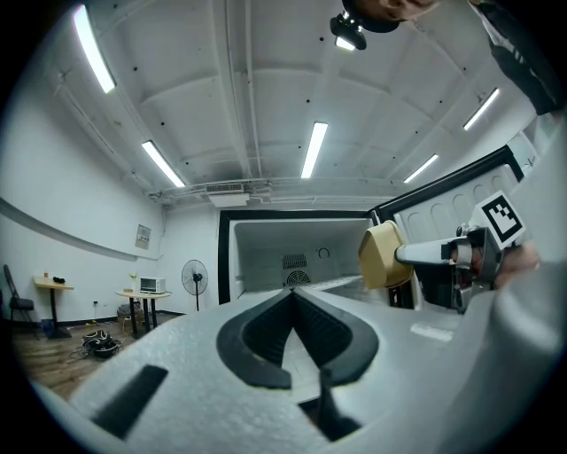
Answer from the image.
depth from camera for point (229, 190)
(in cm) Tell me briefly.
It's 280 cm away.
Where along the depth axis is point (384, 121), counting from the camera, in cm? Tell me briefly.
Approximately 202 cm.
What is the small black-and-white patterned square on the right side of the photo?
It is a printed square marker, like those used for camera tracking.
If I'm looking through this camera, how far away is point (290, 174), in cm? Tell me briefly.
About 352 cm.
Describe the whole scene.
A wide fisheye view shows a white-walled room with long ceiling lights, with a gripper's dark jaws in the foreground. Ahead is an open white compartment with a dark frame, and on the right a hand-held device with a patterned marker is next to a yellowish object. Small tables, a standing fan and a chair are in the background on the left, and part of a person shows at the top right.
Let me know the depth of the container located at (383, 256). (in cm) Tell me briefly.
The container located at (383, 256) sits about 18 cm away.
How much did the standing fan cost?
Can't tell from the photo.
